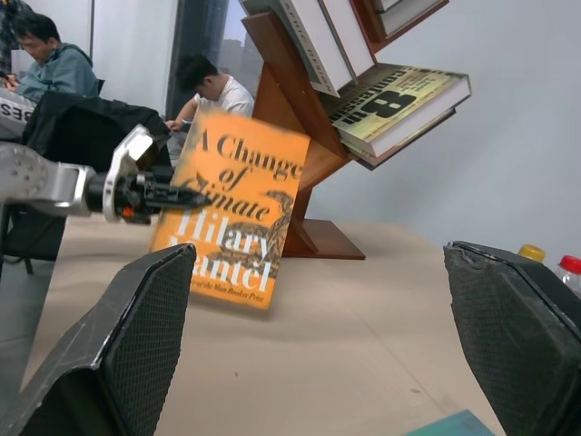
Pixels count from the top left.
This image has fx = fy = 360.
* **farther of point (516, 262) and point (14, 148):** point (14, 148)
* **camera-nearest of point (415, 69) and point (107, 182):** point (107, 182)
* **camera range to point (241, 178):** 18.9 in
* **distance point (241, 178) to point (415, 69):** 12.6 in
